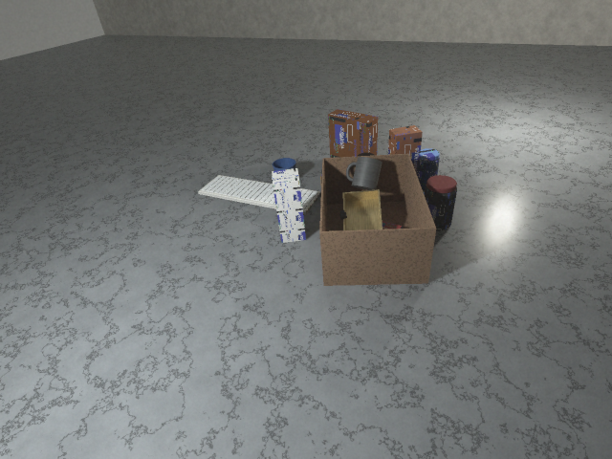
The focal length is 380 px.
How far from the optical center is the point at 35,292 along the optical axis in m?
1.052

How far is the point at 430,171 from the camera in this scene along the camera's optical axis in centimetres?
125.1

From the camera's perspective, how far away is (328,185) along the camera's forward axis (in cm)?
123.6

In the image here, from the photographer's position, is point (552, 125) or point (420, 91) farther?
point (420, 91)

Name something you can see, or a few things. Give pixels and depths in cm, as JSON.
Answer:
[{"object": "keyboard", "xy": [252, 192], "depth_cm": 135.3}, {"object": "tray", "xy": [362, 210], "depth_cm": 114.0}, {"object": "mug", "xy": [365, 173], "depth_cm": 110.3}, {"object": "box", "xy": [289, 205], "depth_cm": 106.1}]

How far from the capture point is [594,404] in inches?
27.00

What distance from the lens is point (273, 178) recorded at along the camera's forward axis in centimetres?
103.9

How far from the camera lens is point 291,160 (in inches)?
55.47

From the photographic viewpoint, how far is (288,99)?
2195mm

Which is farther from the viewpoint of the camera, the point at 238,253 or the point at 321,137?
the point at 321,137

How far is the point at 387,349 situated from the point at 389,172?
582mm

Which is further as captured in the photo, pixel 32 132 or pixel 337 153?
pixel 32 132

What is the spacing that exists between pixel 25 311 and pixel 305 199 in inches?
33.14

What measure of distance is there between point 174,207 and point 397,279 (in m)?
0.816

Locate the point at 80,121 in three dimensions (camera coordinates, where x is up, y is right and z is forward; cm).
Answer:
(61.1, -127.9, 218.7)

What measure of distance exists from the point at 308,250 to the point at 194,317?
35.9 cm

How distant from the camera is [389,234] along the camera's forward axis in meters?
0.873

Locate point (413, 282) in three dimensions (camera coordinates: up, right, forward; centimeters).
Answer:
(-13.2, 26.7, 95.7)
